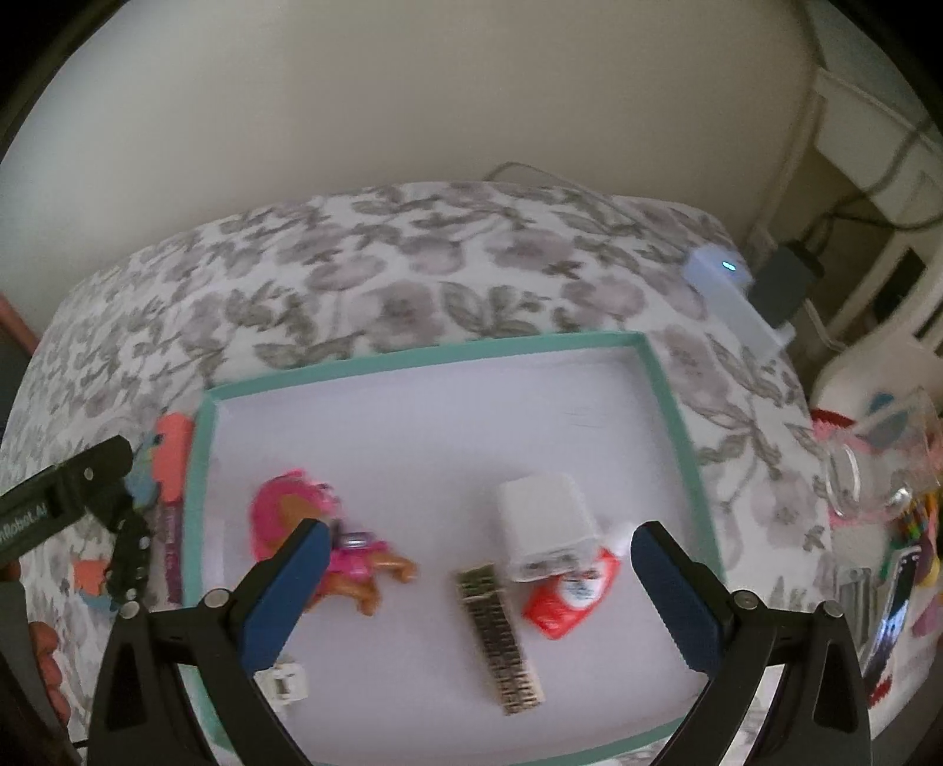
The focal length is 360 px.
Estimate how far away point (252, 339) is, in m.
0.250
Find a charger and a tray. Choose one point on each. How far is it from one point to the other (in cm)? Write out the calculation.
Charger: pixel (546, 522), depth ≈ 15.0 cm
Tray: pixel (425, 354), depth ≈ 20.3 cm
Offset across the image ≈ 10.0 cm
Depth offset = 20.3 - 15.0 = 5.3 cm
Distance = √(offset across the image² + depth offset²) = √(10.0² + 5.3²) = 11.3 cm
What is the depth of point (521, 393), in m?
0.218
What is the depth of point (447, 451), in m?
0.203
